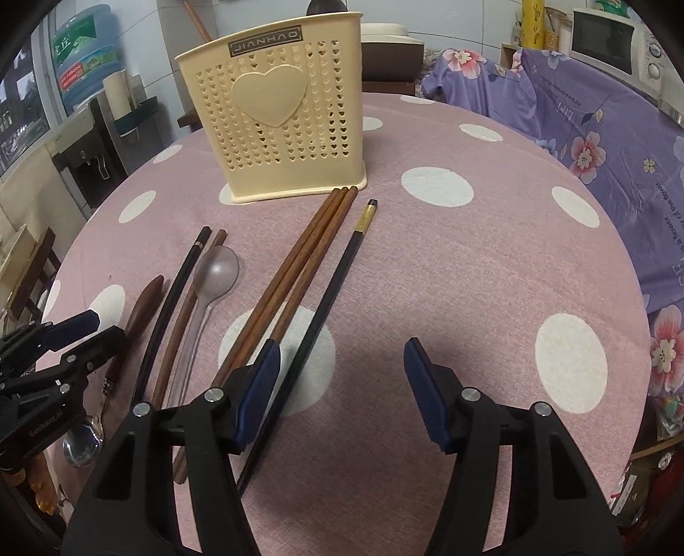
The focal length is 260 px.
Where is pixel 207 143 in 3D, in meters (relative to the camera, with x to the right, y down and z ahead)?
(-0.237, -0.235, 0.378)

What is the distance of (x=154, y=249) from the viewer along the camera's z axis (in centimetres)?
20.9

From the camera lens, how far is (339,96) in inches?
6.23

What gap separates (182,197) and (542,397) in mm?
376

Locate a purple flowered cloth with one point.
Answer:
(599,141)

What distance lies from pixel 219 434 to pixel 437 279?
0.145 metres

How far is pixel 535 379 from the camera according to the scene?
0.360 feet

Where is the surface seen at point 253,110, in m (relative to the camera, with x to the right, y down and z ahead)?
(-0.066, -0.125, 0.161)

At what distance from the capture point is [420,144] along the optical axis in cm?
28.3

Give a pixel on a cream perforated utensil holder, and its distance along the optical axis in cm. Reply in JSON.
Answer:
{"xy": [278, 116], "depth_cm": 16.7}

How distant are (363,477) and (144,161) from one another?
1100 mm

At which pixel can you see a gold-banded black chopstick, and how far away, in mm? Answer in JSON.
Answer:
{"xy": [342, 274], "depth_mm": 167}

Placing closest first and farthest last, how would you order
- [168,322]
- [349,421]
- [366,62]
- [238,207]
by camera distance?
1. [349,421]
2. [168,322]
3. [238,207]
4. [366,62]

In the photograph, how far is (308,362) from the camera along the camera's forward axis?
0.440 ft

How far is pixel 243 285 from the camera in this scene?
0.170 metres

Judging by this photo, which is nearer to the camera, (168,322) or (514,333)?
(514,333)

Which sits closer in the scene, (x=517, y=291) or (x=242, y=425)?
(x=242, y=425)

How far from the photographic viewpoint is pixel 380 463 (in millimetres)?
98

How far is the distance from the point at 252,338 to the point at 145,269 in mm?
144

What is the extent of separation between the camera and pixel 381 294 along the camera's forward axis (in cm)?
15.6
